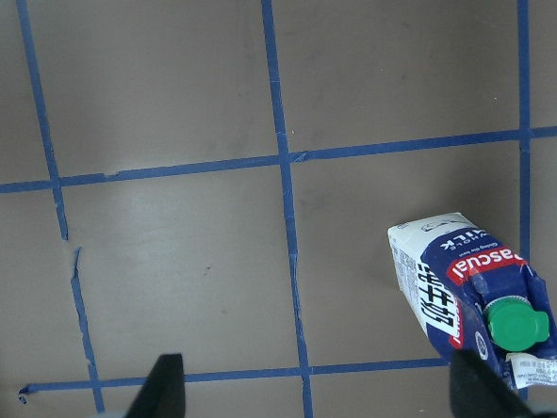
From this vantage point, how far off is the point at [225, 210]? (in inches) 18.2 inches
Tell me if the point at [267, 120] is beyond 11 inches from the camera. yes
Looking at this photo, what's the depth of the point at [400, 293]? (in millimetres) 468 millimetres
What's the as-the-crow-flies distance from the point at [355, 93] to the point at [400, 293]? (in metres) 0.214 metres
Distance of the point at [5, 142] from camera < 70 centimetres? yes
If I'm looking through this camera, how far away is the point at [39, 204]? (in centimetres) 47.5 centimetres
